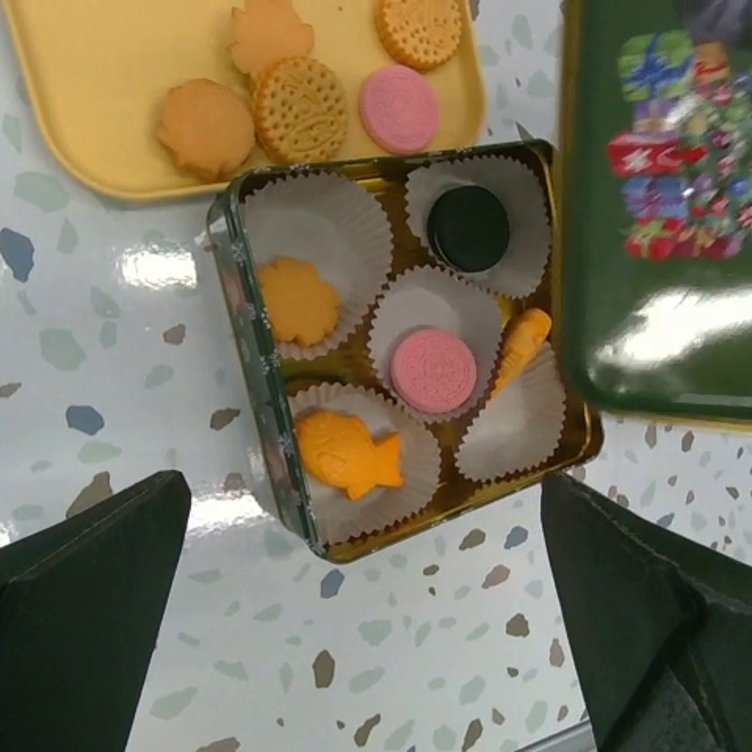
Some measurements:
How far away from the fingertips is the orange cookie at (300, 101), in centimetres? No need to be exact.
20
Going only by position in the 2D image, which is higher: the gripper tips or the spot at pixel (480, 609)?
the gripper tips
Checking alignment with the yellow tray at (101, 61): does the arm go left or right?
left
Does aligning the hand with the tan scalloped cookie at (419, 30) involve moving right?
yes
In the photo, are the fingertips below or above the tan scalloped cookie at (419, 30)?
below
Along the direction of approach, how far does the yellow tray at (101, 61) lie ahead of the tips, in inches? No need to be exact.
8
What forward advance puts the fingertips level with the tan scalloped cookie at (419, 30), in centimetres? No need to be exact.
26
